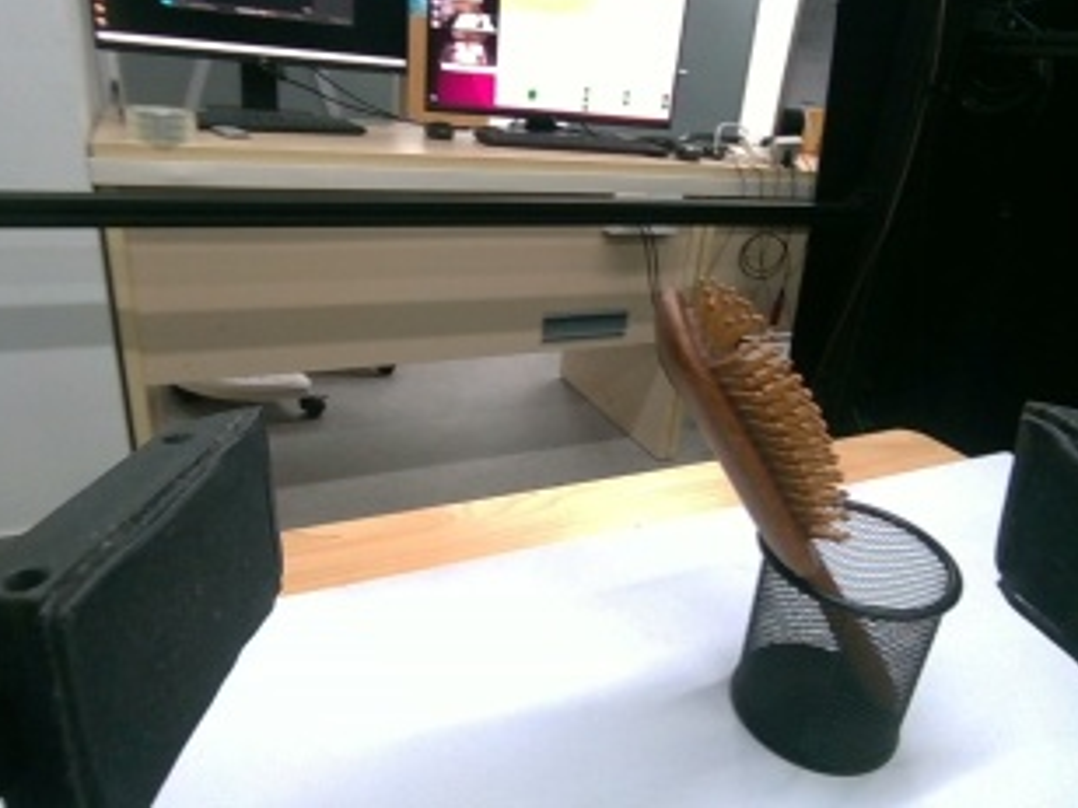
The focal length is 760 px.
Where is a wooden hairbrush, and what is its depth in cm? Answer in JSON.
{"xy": [743, 393], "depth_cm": 28.2}
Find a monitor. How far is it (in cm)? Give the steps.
Position in the image: (554, 40)
Endpoints: (428, 48), (677, 48)
Apparent size = 677 - 428 = 249 px
Physical size ≈ 60.1 cm
Depth = focal length · physical size / apparent size = 760 · 60.1 / 249 = 183.4 cm
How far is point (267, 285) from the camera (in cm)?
137.7
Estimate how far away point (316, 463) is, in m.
1.76
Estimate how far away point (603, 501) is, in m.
0.58
